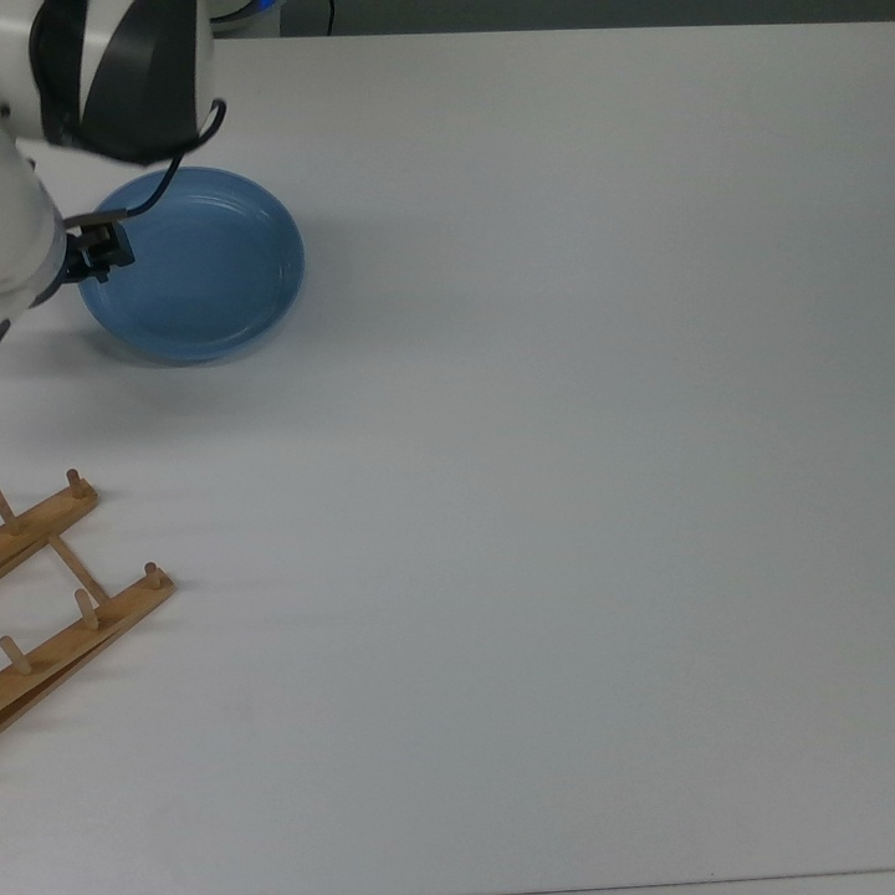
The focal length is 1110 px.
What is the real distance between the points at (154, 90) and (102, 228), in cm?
21.7
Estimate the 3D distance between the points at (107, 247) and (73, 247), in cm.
2.4
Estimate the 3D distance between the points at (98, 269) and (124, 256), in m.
0.03
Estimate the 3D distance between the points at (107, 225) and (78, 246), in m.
0.03
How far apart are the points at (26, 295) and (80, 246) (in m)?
0.12
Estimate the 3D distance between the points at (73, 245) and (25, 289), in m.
0.11
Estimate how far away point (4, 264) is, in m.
0.60
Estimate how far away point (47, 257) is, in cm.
65.9
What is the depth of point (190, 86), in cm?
58.0
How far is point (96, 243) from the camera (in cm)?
77.5
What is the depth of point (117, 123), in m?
0.58
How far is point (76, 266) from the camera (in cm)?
81.2
